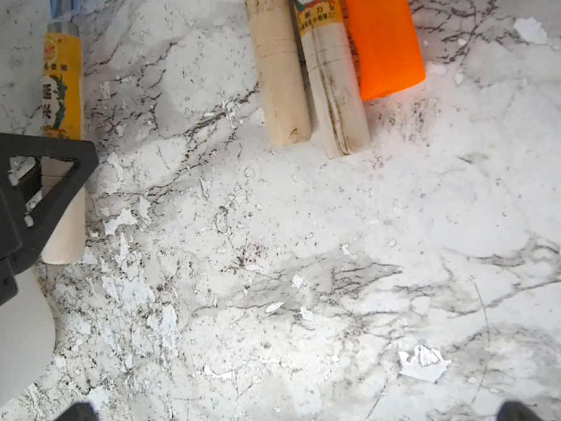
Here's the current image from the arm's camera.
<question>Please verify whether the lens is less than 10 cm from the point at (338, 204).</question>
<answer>no</answer>
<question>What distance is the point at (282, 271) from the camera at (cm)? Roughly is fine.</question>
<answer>25 cm</answer>
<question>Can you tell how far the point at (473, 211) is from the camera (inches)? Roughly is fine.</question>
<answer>8 in</answer>
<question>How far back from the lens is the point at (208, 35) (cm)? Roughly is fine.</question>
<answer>24 cm</answer>
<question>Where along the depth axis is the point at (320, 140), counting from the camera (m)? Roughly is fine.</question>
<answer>0.23 m</answer>
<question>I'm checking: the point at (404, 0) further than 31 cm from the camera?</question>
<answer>no</answer>
